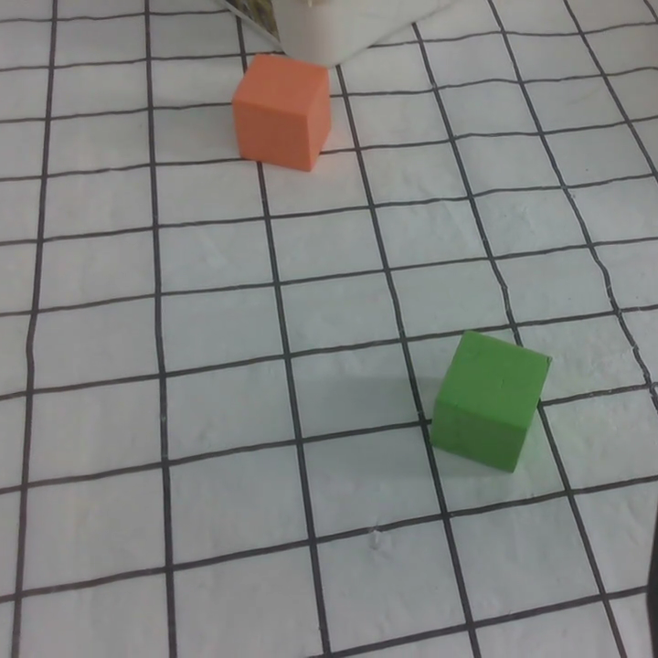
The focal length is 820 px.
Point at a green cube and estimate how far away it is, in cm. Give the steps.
Location: (493, 382)
Endpoints: (467, 457), (507, 342)
Size in the image = √((507 - 467)² + (457 - 342)²) = 122 px
Real size ≈ 4.5 cm
Distance = focal length × real size / size in the image = 820 × 4.5 / 122 = 30.2 cm
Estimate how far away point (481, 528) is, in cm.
29.5
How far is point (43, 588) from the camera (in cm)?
27.2
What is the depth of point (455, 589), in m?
0.282
